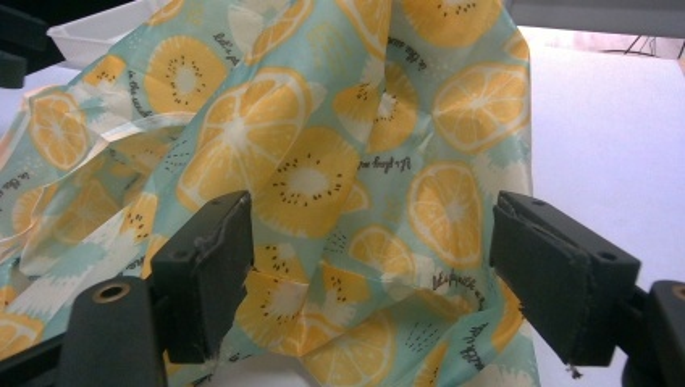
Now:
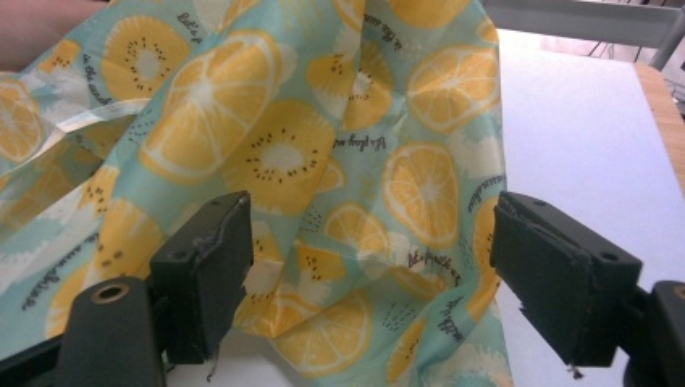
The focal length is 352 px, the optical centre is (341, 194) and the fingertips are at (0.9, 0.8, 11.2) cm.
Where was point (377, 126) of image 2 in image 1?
[402, 147]
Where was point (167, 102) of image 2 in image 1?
[201, 136]
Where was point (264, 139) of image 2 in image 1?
[290, 164]
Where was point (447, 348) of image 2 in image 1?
[467, 375]
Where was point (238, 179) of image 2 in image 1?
[264, 203]
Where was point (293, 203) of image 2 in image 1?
[318, 226]
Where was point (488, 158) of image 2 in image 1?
[515, 183]
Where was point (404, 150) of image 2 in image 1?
[429, 170]
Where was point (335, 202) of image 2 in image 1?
[359, 224]
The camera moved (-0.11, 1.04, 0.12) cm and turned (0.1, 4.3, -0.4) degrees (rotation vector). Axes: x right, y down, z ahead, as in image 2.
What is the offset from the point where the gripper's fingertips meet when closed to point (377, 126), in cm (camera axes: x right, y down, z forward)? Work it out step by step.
In image 1: (402, 147)
Lens distortion: small
Without the rotation = (402, 147) rotated by (-0.1, -4.3, 0.4) degrees = (375, 148)
Parallax in y = 148 - 126 = 22 px
Pixels from centre = 148 - 194 = -46 px
Depth = (focal length * move down - pixels from centre * move ahead) / parallax = (352 * 1.04 - (-46) * 0.12) / 22 = (366.08 - (-5.52)) / 22 = 371.6 / 22 = 16.9 cm
Right of the camera = (x - centre x) * depth / focal length = (377 - 341) * 16.9 / 352 = 1.7 cm
Down from the camera = (y - centre y) * depth / focal length = (126 - 194) * 16.9 / 352 = -3.3 cm
Offset = (right, down, depth) - fingertips = (1.7, -3.3, 16.9) - (0.9, 0.8, 11.2) = (0.8, -4.1, 5.7) cm
Between the fingers? no
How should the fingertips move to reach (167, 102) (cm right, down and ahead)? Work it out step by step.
In image 1: (201, 136)
Lens distortion: small
Without the rotation = (201, 136) rotated by (-0.1, -4.3, 0.4) degrees = (170, 134)
Parallax in y = 134 - 102 = 32 px
Pixels from centre = 134 - 194 = -60 px
Depth = (focal length * move down - pixels from centre * move ahead) / parallax = (352 * 1.04 - (-60) * 0.12) / 32 = (366.08 - (-7.2)) / 32 = 373.28 / 32 = 11.7 cm
Right of the camera = (x - centre x) * depth / focal length = (167 - 341) * 11.7 / 352 = -5.8 cm
Down from the camera = (y - centre y) * depth / focal length = (102 - 194) * 11.7 / 352 = -3.1 cm
Offset = (right, down, depth) - fingertips = (-5.8, -3.1, 11.7) - (0.9, 0.8, 11.2) = (-6.7, -3.9, 0.5) cm
Between the fingers? no
